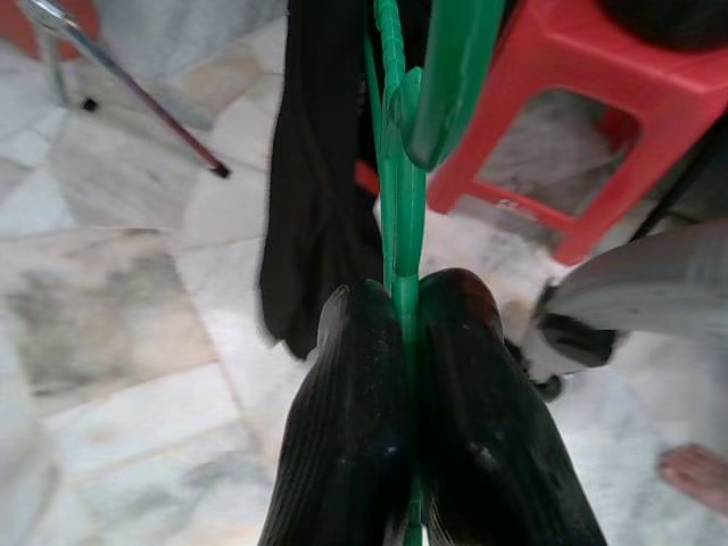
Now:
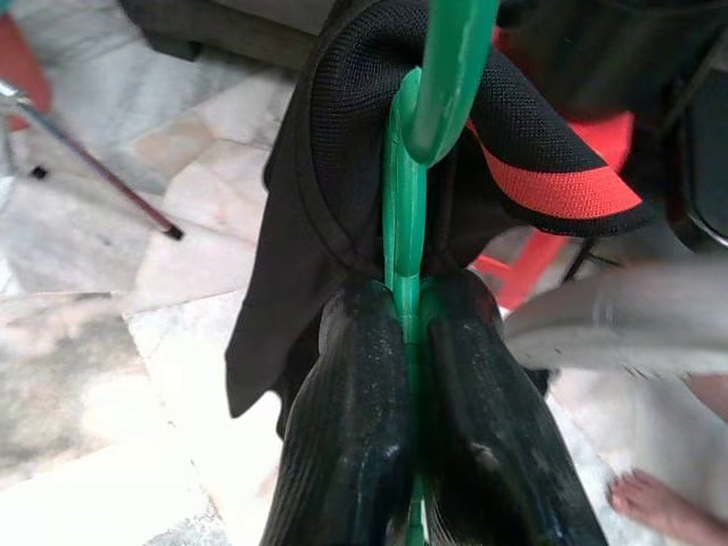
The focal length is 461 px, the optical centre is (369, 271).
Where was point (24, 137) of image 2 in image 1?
[74, 66]
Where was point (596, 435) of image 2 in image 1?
[652, 403]
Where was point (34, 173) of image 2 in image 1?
[85, 105]
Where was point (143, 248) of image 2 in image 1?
[191, 186]
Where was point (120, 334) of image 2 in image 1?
[168, 271]
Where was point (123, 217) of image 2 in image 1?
[171, 153]
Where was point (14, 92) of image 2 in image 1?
[62, 14]
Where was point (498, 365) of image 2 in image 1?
on the gripper
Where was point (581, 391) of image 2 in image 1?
[642, 358]
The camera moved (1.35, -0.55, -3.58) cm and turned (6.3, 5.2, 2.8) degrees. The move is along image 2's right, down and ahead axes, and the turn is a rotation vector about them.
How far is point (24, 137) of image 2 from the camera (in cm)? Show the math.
In image 1: (74, 66)
Lens distortion: small
Without the rotation = (74, 66) rotated by (-6.3, -5.2, -2.8) degrees = (16, 129)
Shift in x = 16 - 24 = -8 px, too small to triangulate
Depth by eye ≈ 101.3 cm
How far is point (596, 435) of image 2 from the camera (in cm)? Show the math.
In image 1: (652, 403)
Lens distortion: small
Without the rotation = (652, 403) rotated by (-6.3, -5.2, -2.8) degrees = (613, 438)
Shift in x = 613 - 596 = 17 px
Pixels from centre = 613 - 369 = 244 px
Depth = (focal length × move right - pixels from centre × move ahead) / shift = (461 × 1.35 - 244 × (-3.58)) / 17 = (622.35 - (-873.52)) / 17 = 1495.87 / 17 = 88.0 cm
